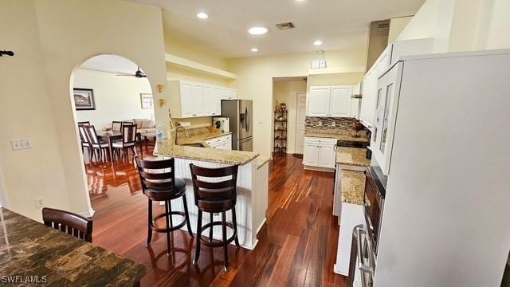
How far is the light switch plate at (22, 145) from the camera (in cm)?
232.9
